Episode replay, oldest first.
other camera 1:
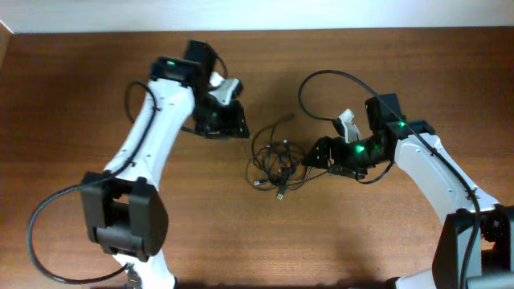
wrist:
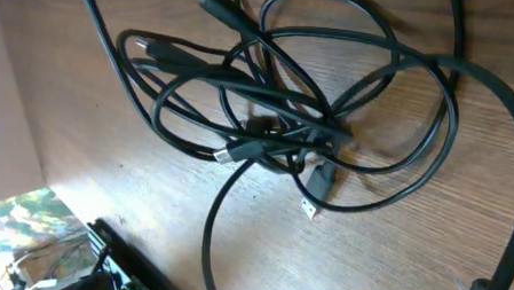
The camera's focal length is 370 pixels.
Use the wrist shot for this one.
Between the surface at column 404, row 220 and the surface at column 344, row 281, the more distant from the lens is the surface at column 344, row 281.
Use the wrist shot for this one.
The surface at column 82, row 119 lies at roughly 0.56 m from the camera.
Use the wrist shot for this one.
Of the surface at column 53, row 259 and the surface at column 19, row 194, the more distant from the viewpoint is the surface at column 53, row 259.
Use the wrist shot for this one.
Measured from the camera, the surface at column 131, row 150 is 0.44 m away.
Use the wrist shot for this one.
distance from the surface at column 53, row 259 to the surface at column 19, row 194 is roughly 1.71 m
